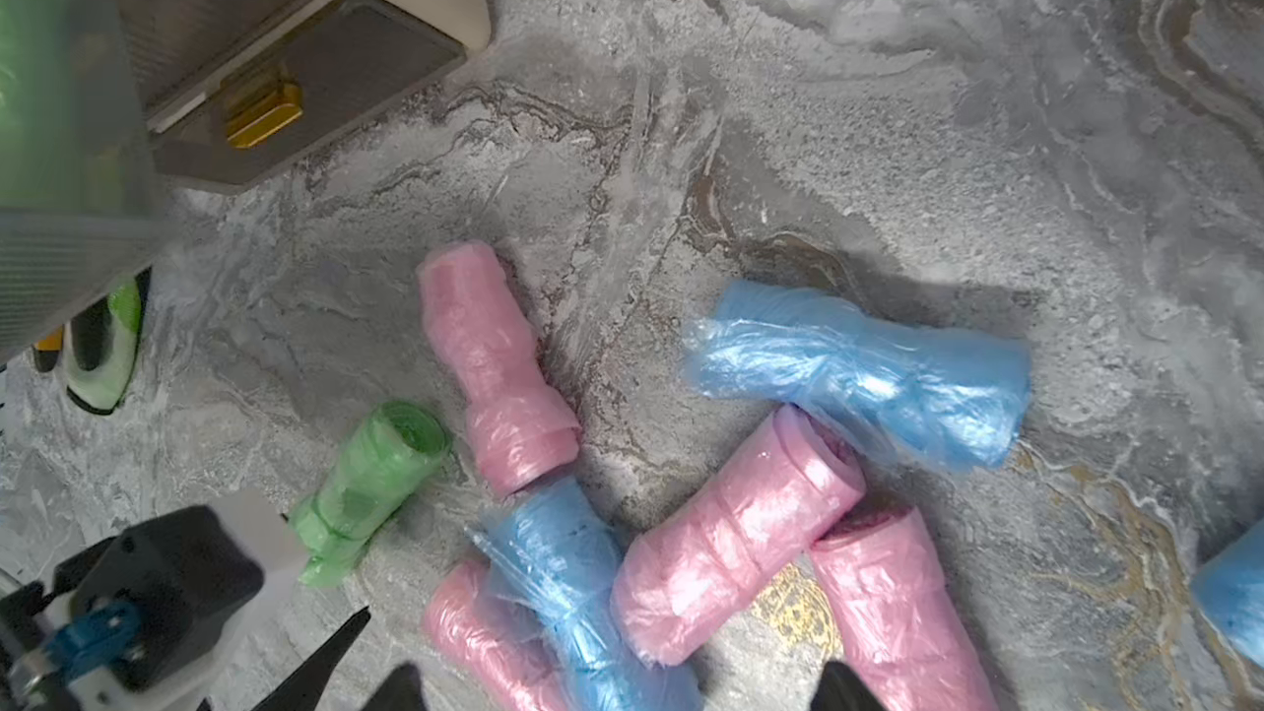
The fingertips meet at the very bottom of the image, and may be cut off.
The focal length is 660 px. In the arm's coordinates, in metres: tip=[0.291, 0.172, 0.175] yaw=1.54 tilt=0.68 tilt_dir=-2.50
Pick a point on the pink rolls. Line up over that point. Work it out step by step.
Pink rolls: pixel (494, 372)
Where the gripper would land: (811, 517)
Error right in the image ≈ -0.132 m
Error up in the image ≈ 0.041 m
Image right, in the arm's axes = (cos(yaw), sin(yaw)) = (cos(1.54), sin(1.54)) = (0.031, 1.000)
Image up, in the arm's axes = (-sin(yaw), cos(yaw)) = (-1.000, 0.031)
Move = error right × image right + error up × image up = -0.132 × (0.031, 1.000) + 0.041 × (-1.000, 0.031) = (-0.045, -0.131) m
Target = tip + move = (0.291, 0.172) + (-0.045, -0.131) = (0.246, 0.041) m
Distance to move = √((-0.045)² + (-0.131)²) = 0.139 m
Lined up to begin with (within 0.02 m)? 0.139 ≥ 0.02, so no
